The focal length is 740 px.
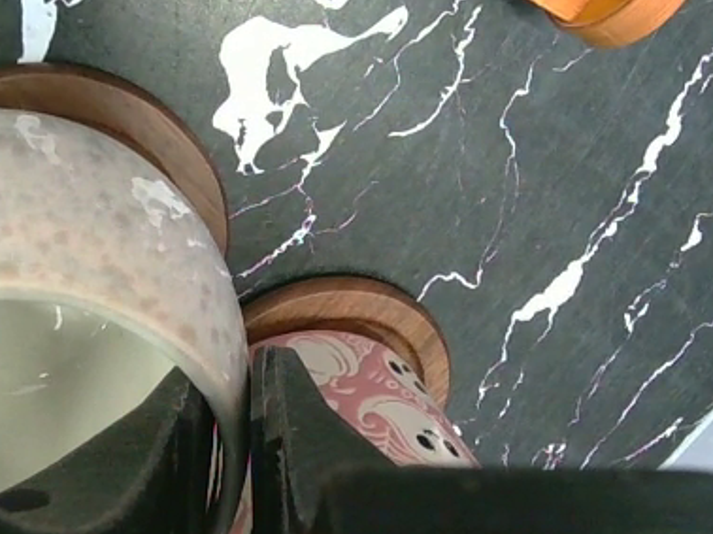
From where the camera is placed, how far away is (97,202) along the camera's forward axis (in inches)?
4.55

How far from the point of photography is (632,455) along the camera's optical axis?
1.027 feet

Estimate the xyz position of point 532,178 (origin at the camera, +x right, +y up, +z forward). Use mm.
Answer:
(52, 27, 230)

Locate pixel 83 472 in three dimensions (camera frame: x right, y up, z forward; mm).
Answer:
(-30, -22, 78)

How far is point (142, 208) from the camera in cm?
12.3

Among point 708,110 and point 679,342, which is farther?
point 679,342

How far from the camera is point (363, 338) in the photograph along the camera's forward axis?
21.3 centimetres

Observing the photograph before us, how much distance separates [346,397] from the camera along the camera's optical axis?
0.183 m

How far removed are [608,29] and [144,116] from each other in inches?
4.33

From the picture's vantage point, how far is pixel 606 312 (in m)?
0.268

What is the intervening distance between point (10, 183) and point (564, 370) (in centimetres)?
21.5

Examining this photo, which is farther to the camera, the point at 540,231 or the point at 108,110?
the point at 540,231

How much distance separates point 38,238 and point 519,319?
0.606 feet

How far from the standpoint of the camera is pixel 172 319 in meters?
0.111

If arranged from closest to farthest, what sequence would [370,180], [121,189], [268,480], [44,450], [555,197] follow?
[268,480], [121,189], [44,450], [370,180], [555,197]

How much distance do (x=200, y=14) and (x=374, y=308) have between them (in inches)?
3.80

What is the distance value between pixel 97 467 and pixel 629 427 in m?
0.265

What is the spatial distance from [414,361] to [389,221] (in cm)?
4.7

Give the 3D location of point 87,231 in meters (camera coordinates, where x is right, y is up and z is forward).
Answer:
(-0.041, 0.005, 0.109)

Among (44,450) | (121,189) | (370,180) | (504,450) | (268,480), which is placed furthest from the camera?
(504,450)

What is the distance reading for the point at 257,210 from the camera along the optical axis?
0.203m

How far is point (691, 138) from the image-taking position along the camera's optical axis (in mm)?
245

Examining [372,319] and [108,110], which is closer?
[108,110]
